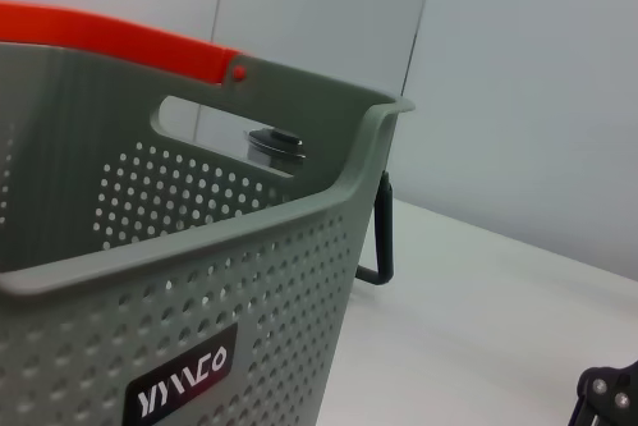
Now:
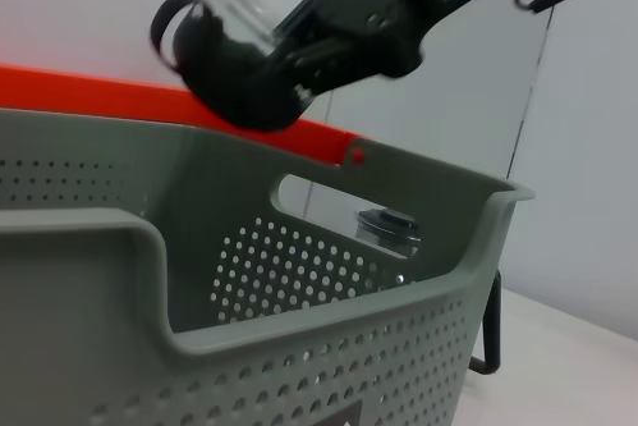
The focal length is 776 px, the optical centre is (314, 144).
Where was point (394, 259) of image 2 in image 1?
[280, 178]
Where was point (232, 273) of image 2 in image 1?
[114, 201]
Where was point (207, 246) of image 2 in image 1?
[86, 174]
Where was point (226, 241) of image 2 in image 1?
[107, 168]
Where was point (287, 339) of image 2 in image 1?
[145, 269]
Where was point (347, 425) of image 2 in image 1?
[222, 349]
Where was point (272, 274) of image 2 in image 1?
[157, 200]
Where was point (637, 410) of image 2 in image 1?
[522, 308]
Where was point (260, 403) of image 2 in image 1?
[119, 337]
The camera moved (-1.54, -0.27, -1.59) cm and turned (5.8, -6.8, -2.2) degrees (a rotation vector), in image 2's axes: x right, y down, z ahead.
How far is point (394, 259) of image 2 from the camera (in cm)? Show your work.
Same point in image 1: (280, 178)
Lens distortion: small
Corrected for the turn = (280, 178) rotated by (-5.8, 6.8, 2.2) degrees = (370, 258)
Disparity in x = 370 − 394 = -24 px
Pixels from centre = 370 − 314 = 56 px
Depth = (focal length × move right − pixels from centre × move ahead) ÷ disparity = (776 × (-1.54) − 56 × (-1.59)) ÷ (-24) = (-1195.04 − (-89.04)) ÷ (-24) = -1106 ÷ (-24) = 46.1 cm
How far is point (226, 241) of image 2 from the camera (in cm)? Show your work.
Same point in image 1: (107, 168)
Lens distortion: small
Corrected for the turn = (107, 168) rotated by (-5.8, 6.8, 2.2) degrees = (200, 240)
Disparity in x = 200 − 226 = -26 px
Pixels from centre = 200 − 314 = -114 px
Depth = (focal length × move right − pixels from centre × move ahead) ÷ disparity = (776 × (-1.54) − (-114) × (-1.59)) ÷ (-26) = (-1195.04 − 181.26) ÷ (-26) = -1376.3 ÷ (-26) = 52.9 cm
